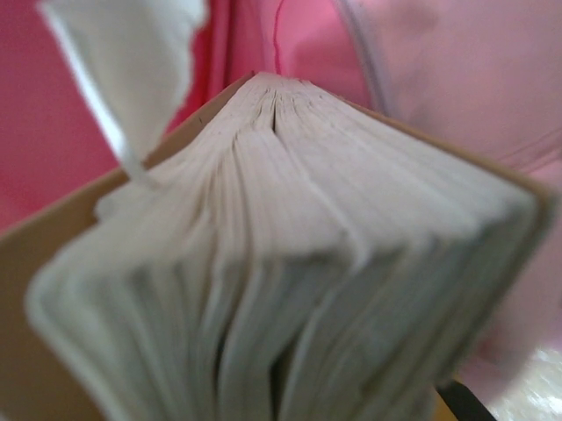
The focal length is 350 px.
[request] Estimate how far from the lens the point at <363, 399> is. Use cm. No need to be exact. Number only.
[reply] 6
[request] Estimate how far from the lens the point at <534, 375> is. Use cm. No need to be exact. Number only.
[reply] 16
